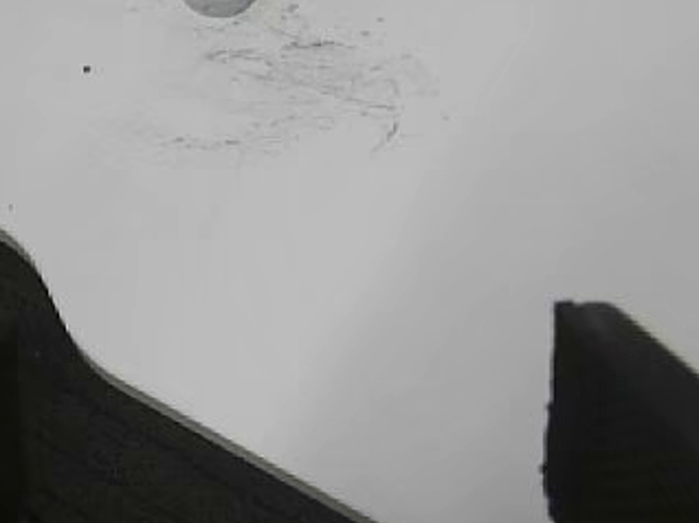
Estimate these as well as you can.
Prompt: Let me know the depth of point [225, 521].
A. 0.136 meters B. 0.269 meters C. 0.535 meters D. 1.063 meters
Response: D

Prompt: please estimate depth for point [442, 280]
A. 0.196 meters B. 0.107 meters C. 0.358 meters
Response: C

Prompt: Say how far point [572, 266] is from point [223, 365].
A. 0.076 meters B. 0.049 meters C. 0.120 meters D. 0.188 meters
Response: C

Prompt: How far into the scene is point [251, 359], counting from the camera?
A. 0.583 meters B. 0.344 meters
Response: B

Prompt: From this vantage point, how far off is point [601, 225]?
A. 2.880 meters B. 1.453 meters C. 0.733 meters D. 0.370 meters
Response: D

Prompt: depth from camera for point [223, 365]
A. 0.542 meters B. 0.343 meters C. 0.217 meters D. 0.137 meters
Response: B

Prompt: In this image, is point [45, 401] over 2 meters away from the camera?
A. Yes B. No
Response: B

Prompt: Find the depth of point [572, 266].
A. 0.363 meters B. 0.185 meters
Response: A

